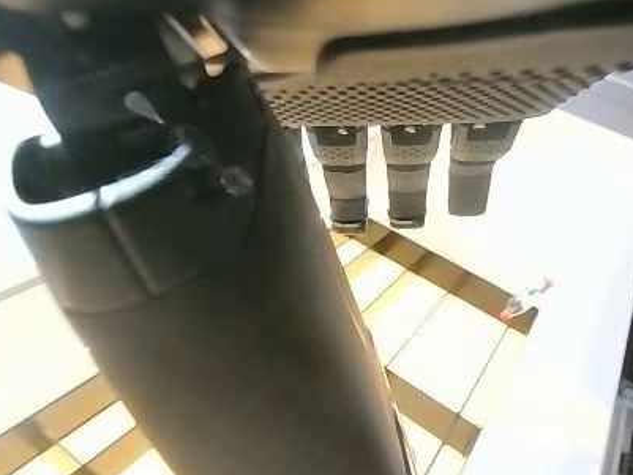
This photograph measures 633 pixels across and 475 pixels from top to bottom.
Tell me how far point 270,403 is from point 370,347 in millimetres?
18

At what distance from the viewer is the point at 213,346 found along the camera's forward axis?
0.06 m

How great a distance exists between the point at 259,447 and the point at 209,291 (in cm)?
2.5

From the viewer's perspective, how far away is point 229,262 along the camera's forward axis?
0.186 ft

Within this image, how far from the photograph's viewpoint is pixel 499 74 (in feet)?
0.22

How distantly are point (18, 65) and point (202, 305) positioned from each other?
0.096 feet

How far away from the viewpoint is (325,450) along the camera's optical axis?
68mm

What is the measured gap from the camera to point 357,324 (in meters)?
0.07

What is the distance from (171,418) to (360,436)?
0.090 feet

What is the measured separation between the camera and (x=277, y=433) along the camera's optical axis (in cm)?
6.5

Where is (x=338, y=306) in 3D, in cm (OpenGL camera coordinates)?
(0.3, -1.0, -6.7)

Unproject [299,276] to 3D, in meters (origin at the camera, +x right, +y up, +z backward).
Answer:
(-0.002, -0.005, -0.061)

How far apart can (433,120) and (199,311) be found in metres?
0.06

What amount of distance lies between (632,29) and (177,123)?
0.163 ft

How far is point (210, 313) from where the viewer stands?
5.8 cm

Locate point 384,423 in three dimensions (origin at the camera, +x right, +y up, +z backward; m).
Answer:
(0.011, -0.030, -0.073)

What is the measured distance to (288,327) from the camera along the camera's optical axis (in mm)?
61

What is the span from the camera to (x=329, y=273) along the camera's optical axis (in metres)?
0.07
